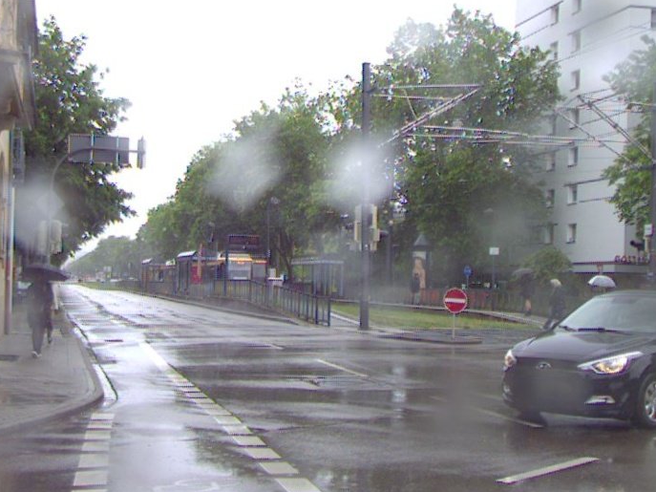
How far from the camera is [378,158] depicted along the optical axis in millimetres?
80419

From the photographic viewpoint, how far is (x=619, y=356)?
11126mm

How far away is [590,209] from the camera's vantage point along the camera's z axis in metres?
70.4

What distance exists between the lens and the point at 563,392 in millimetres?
11022

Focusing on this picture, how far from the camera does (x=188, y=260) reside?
6369 cm

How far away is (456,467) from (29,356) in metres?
12.2

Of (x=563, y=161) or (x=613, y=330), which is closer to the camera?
(x=613, y=330)

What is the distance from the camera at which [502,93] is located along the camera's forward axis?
7177 cm

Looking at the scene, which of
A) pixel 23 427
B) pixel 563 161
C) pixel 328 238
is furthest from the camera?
pixel 328 238

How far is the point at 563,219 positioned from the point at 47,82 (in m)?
43.9

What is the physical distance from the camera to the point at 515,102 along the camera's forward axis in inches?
3014

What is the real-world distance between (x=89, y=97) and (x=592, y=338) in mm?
36597

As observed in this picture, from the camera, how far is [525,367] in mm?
11101

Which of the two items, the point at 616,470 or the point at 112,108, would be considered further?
the point at 112,108

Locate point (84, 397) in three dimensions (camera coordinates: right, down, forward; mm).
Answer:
(-3039, 1814, 11369)

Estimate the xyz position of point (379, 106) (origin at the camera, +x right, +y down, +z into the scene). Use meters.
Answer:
(3.76, -10.33, 74.16)

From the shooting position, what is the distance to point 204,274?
5553cm

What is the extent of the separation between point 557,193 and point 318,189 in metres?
18.1

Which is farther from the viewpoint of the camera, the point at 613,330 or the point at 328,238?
the point at 328,238

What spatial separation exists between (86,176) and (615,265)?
36.7 meters

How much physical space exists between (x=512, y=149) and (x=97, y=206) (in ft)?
131

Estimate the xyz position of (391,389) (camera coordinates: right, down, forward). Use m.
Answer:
(1.58, 3.56, 24.52)

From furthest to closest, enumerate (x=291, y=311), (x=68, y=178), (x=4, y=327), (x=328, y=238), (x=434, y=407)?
(x=328, y=238) → (x=68, y=178) → (x=291, y=311) → (x=434, y=407) → (x=4, y=327)
